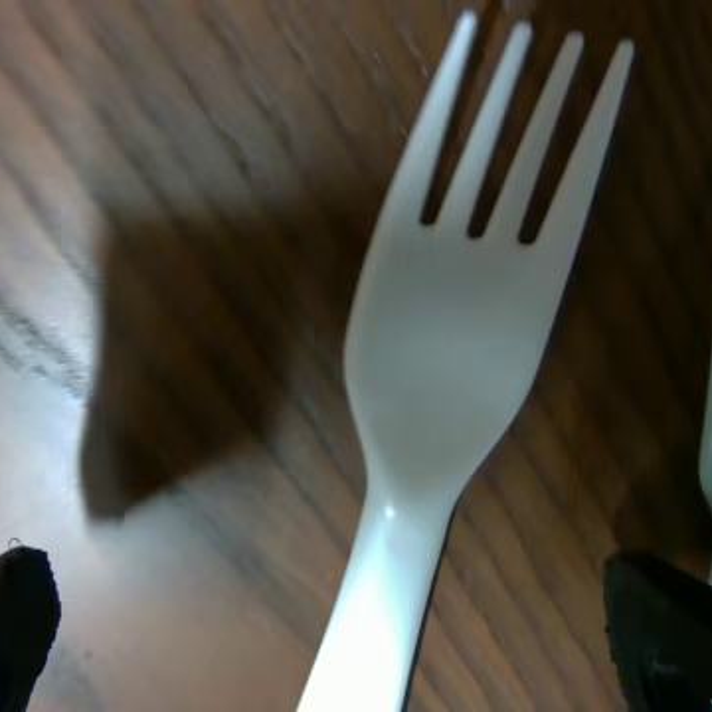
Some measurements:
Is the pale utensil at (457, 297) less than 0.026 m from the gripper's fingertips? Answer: no
